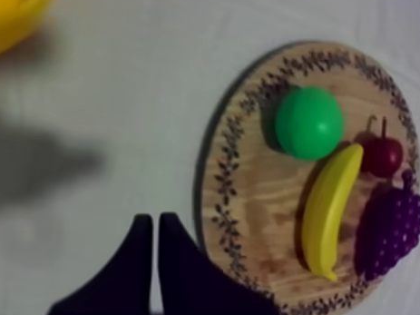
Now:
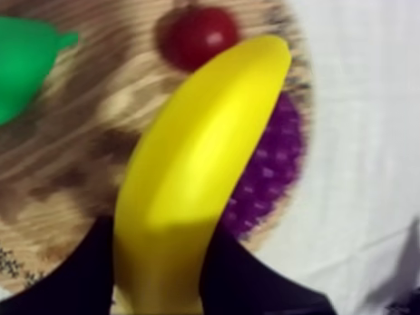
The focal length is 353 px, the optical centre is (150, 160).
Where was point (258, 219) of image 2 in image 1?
[389, 267]
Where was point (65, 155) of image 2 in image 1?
[304, 197]
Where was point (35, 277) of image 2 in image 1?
[250, 282]
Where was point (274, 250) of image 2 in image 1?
[369, 302]
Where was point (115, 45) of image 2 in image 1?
[349, 140]
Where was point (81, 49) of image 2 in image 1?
hidden
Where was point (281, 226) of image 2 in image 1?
[377, 286]
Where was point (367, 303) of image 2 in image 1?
out of view
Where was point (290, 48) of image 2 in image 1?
[414, 173]
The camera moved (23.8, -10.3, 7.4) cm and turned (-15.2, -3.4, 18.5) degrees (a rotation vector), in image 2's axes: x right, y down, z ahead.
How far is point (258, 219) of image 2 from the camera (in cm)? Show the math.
Match in image 1: (389, 267)
Lens distortion: too large to triangulate
Depth ≈ 25.2 cm
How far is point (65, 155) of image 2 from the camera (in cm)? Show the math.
Match in image 1: (304, 197)
Lens distortion: too large to triangulate
Depth ≈ 25.6 cm
